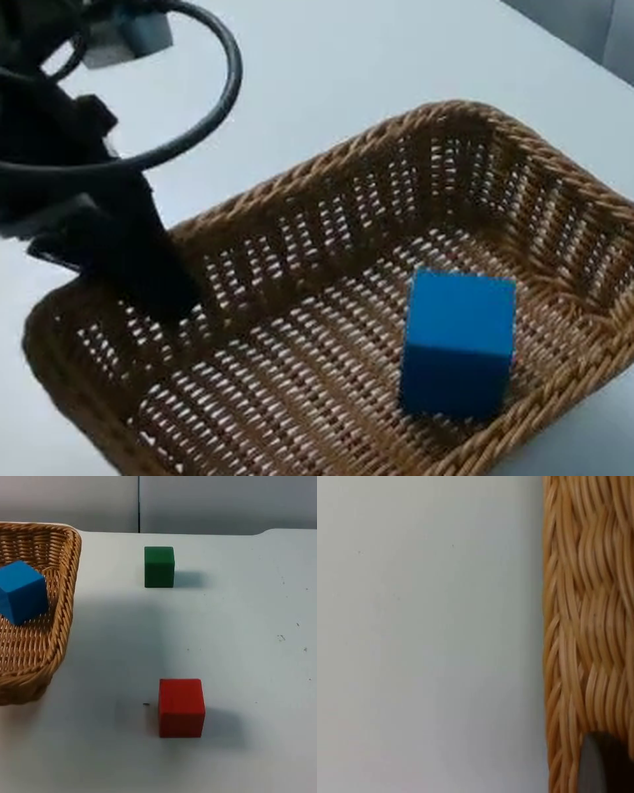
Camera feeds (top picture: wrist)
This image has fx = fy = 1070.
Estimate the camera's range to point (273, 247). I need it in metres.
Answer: Estimated at 0.592 metres.
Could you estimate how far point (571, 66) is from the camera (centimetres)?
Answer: It's roughly 88.9 centimetres from the lens.
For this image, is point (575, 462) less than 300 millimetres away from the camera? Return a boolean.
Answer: False
